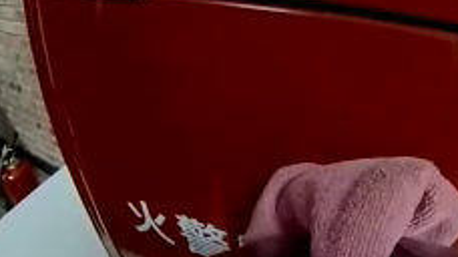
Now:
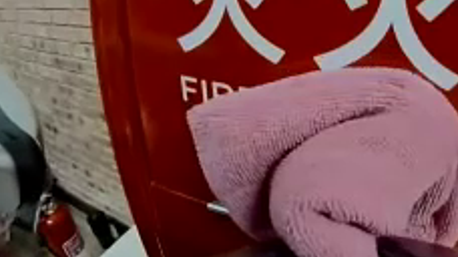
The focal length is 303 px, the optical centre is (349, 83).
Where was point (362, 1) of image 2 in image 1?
out of view
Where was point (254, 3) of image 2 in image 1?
out of view
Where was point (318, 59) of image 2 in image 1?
out of view
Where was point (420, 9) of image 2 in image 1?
out of view
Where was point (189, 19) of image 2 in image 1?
out of view
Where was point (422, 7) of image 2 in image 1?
out of view
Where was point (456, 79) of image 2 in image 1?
out of view
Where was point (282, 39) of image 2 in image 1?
out of view
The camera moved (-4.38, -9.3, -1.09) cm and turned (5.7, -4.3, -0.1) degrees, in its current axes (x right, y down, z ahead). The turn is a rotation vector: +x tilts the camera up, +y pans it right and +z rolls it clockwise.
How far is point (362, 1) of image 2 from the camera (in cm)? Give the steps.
Match in image 1: out of view, so can't triangulate
Depth ~ 8.9 cm
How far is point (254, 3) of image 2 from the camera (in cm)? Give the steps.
Match in image 1: out of view, so can't triangulate
Depth ~ 9.8 cm
